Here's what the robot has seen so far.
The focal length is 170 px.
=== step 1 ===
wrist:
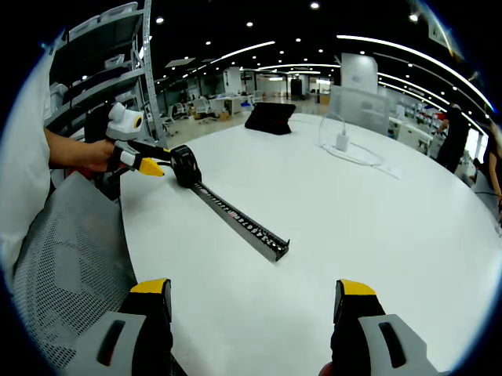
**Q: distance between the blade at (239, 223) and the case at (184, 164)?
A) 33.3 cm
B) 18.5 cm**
B

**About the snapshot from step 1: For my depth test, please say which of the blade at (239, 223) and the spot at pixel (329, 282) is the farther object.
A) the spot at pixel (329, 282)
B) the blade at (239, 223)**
B

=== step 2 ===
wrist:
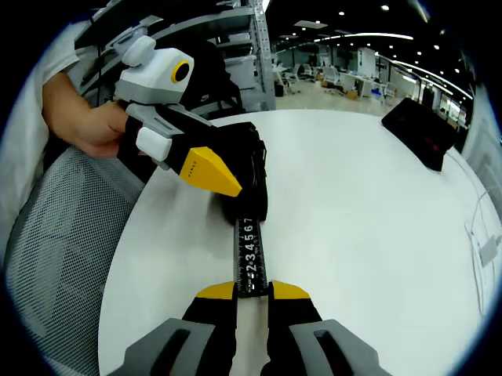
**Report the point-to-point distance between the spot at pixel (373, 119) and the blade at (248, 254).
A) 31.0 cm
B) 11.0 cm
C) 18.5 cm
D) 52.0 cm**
D

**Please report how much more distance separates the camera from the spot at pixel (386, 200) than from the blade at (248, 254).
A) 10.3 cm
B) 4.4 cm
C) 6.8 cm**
B

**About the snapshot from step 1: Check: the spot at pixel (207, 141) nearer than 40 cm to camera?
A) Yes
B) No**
B

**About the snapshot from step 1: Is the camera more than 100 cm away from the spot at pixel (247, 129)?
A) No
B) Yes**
A

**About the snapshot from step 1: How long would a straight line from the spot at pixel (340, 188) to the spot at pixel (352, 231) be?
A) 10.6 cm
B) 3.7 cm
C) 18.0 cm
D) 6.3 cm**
A

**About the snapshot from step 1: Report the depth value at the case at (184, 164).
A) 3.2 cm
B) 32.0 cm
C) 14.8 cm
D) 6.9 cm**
B

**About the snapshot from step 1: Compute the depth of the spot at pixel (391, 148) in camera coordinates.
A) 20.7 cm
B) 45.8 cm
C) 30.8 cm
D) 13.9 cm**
B

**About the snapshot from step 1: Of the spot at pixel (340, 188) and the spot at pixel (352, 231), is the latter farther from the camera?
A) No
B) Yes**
A

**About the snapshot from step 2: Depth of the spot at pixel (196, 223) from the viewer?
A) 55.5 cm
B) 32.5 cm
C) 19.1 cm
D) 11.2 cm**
C

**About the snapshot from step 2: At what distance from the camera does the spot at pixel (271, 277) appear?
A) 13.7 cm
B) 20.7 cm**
A

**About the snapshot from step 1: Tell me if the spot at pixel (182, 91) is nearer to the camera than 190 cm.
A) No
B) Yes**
A

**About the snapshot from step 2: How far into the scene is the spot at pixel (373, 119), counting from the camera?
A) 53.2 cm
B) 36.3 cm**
B

